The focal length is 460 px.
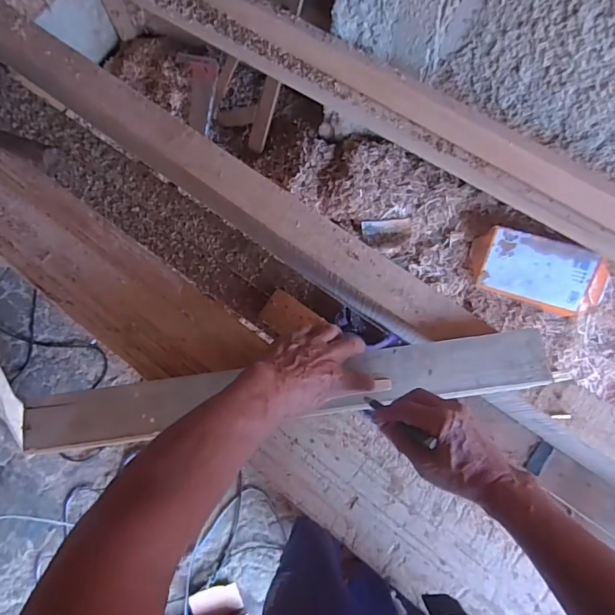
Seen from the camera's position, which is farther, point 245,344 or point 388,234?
point 388,234

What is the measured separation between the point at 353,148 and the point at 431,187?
190mm

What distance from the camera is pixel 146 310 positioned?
0.649 m

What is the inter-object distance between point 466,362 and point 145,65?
1.243m

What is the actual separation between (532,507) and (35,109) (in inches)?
38.77

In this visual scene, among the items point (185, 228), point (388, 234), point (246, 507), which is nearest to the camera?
point (185, 228)

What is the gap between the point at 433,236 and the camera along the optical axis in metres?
1.016

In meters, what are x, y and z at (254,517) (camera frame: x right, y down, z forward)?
(-0.140, 0.551, 1.209)

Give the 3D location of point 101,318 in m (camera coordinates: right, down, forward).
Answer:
(-0.292, 0.016, 0.648)

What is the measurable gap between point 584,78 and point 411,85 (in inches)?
9.82

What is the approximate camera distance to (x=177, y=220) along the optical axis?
786 millimetres

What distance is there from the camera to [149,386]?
0.596 meters

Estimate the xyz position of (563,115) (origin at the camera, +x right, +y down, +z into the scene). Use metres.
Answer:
(0.409, -0.306, 0.735)

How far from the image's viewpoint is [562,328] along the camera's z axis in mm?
989

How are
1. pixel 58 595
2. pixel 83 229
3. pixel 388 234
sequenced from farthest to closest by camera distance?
pixel 388 234
pixel 83 229
pixel 58 595

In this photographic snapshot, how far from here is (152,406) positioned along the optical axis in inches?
23.03

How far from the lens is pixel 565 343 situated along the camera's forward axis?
99.4 centimetres

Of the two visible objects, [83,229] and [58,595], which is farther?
[83,229]

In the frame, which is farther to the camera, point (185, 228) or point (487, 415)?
point (185, 228)

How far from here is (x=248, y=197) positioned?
67.3 centimetres

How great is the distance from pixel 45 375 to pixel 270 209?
1023mm

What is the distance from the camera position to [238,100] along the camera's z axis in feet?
3.958

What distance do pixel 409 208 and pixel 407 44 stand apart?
1.082 feet
